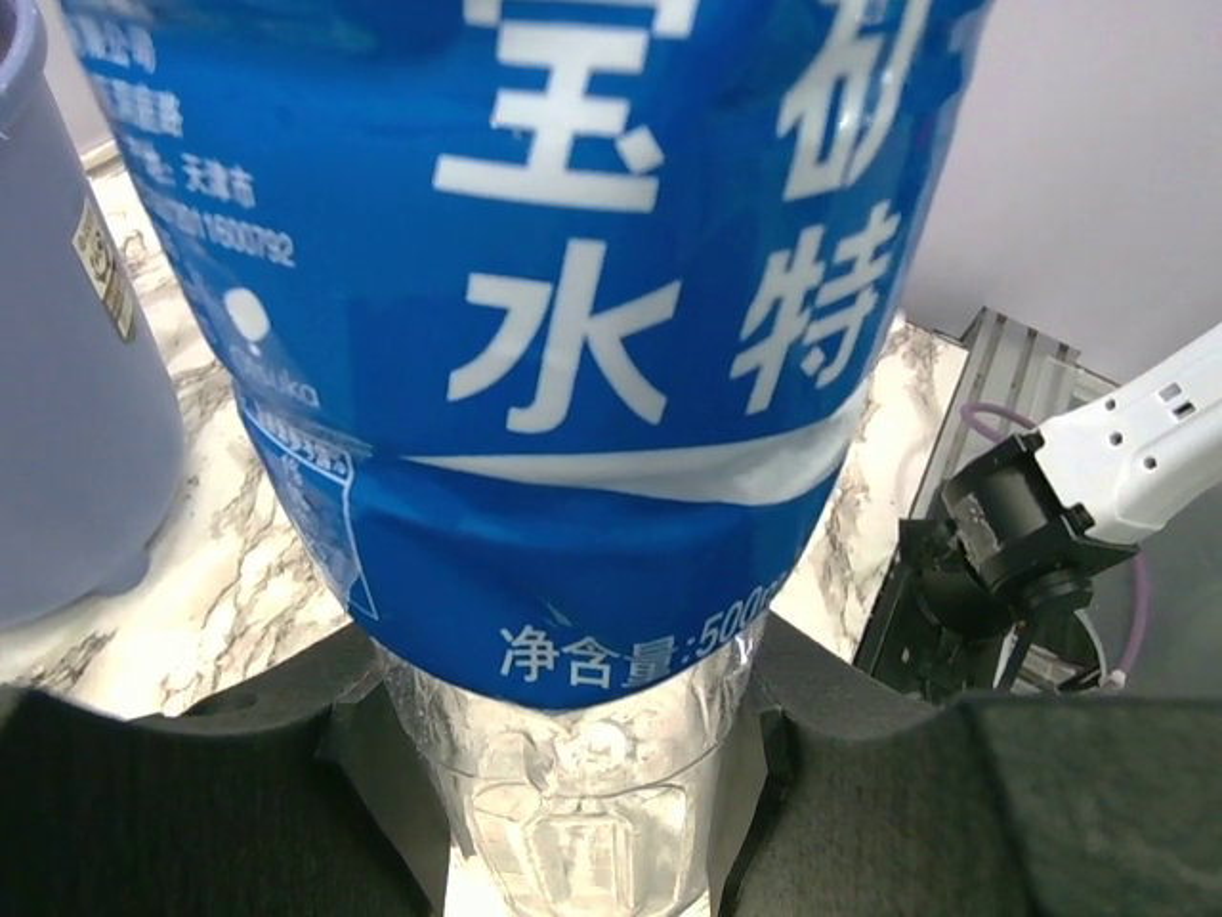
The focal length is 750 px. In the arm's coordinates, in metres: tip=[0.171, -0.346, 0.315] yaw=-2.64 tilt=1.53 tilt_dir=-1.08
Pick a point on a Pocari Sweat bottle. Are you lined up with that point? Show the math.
Pocari Sweat bottle: at (541, 272)
Spot straight below the gripper: (525, 853)
Gap right in the image ≈ -0.011 m (measured parallel to the ground, though from here the point appears right of the landing spot)
Gap up in the image ≈ -0.042 m (measured parallel to the ground, though from here the point appears above the landing spot)
Image right, in the arm's axes = (cos(yaw), sin(yaw)) = (cos(-2.64), sin(-2.64)) = (-0.877, -0.481)
Image up, in the arm's axes = (-sin(yaw), cos(yaw)) = (0.481, -0.877)
Move = gap right * image right + gap up * image up = -0.011 * (-0.877, -0.481) + (-0.042) * (0.481, -0.877) = (-0.011, 0.042) m
Target = tip + move = (0.171, -0.346) + (-0.011, 0.042) = (0.160, -0.304) m
Distance to move = sqrt((-0.011)^2 + 0.042^2) = 0.043 m
Lined up (within 0.02 m)? 0.043 >= 0.02, so no
